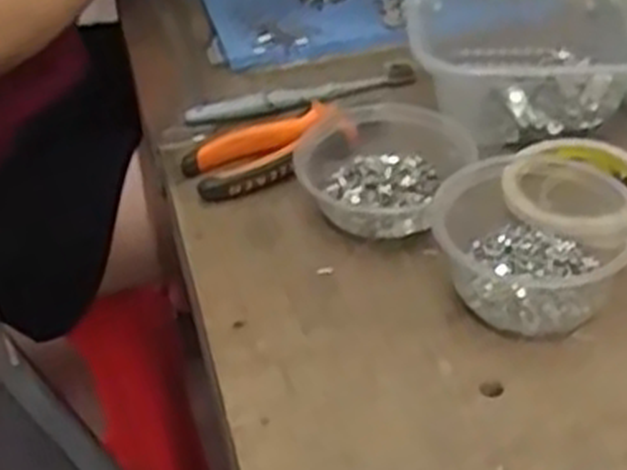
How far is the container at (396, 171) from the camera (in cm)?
65.1
